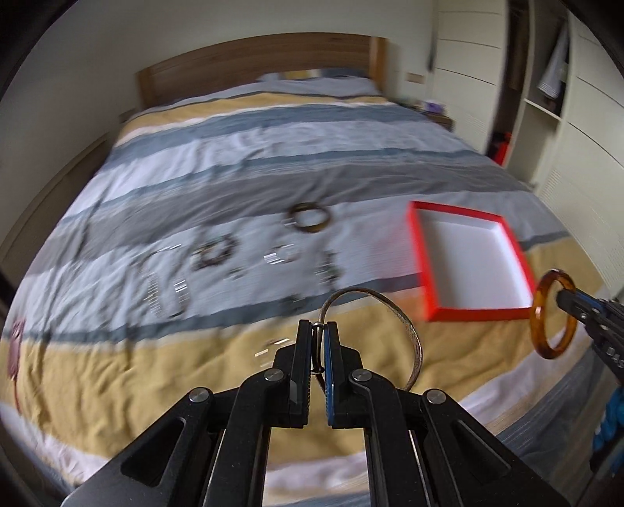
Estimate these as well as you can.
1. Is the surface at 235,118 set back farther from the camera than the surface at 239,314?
Yes.
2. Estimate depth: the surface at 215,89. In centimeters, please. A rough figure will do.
124 cm.
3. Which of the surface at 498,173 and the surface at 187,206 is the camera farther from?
The surface at 498,173.
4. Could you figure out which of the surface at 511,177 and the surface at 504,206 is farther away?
The surface at 511,177.
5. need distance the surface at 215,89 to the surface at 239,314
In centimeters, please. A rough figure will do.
173 cm.
